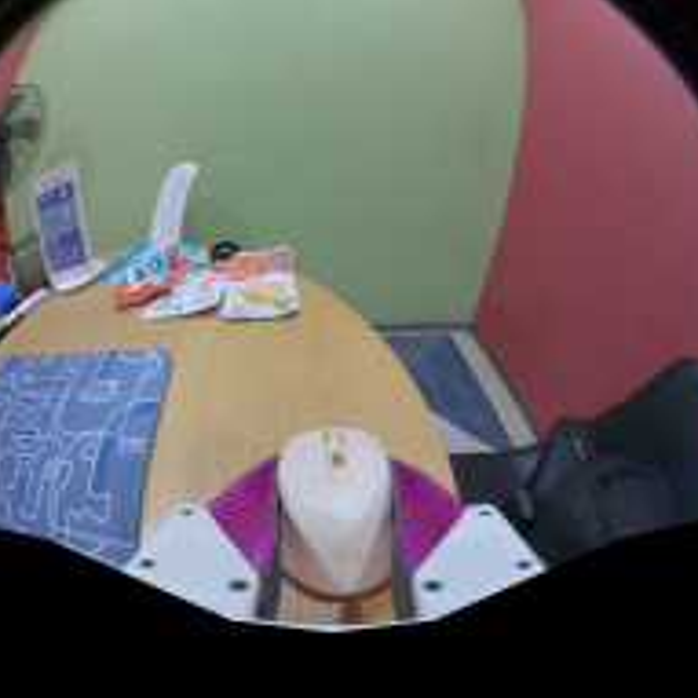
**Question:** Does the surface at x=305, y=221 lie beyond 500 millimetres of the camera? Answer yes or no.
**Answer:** yes

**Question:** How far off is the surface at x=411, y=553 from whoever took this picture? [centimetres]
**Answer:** The surface at x=411, y=553 sits about 8.2 centimetres away.

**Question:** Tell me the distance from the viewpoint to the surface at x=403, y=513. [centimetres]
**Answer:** That's 10.7 centimetres.

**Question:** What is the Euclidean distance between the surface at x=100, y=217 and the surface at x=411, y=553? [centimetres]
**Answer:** approx 143.9 centimetres

